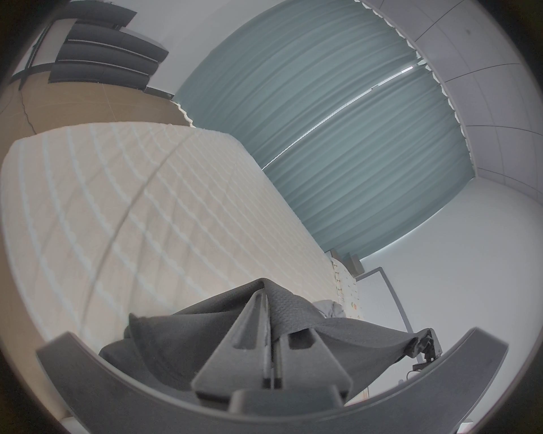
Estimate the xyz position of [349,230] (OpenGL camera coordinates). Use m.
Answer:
(0.956, -0.176, -1.640)

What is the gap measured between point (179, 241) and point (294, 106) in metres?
1.570

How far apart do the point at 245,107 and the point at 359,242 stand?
2.086 metres

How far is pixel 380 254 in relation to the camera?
1.549 meters

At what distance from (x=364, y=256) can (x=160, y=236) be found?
2128 millimetres

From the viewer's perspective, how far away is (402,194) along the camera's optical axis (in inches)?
51.97

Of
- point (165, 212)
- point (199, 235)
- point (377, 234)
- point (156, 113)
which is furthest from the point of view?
point (377, 234)

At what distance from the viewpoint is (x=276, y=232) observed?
809 millimetres

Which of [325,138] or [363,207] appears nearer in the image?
[325,138]

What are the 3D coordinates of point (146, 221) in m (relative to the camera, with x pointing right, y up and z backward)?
(-0.291, -0.013, -0.279)

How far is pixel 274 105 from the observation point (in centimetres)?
129.3

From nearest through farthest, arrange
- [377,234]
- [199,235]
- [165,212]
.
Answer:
1. [165,212]
2. [199,235]
3. [377,234]

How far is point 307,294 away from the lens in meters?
0.697

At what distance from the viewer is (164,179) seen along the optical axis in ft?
1.253

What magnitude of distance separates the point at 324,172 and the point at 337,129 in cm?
46.4

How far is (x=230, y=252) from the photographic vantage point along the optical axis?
45.6 centimetres

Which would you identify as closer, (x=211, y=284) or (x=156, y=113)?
(x=211, y=284)

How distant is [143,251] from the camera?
24.4 centimetres

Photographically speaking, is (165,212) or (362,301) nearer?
(165,212)

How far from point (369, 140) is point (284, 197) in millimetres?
1104

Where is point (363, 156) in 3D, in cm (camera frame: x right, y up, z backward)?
(95.4, 61.9, -129.3)

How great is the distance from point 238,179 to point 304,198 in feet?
3.209

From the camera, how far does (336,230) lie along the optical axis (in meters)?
1.670
